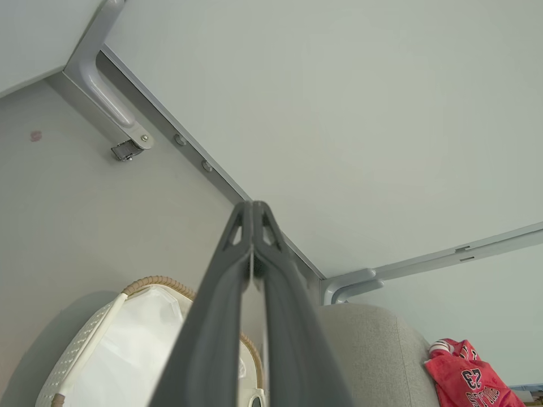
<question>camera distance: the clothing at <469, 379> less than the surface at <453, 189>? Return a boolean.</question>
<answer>True</answer>
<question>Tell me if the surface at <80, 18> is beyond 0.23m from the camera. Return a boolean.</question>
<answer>True</answer>
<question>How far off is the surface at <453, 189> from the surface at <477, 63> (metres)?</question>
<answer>0.285m.</answer>
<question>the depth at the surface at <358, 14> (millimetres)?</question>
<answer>465mm.</answer>
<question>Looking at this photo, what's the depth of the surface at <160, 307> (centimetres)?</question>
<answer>40.9cm.</answer>
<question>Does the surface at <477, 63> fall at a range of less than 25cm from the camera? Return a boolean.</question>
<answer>False</answer>
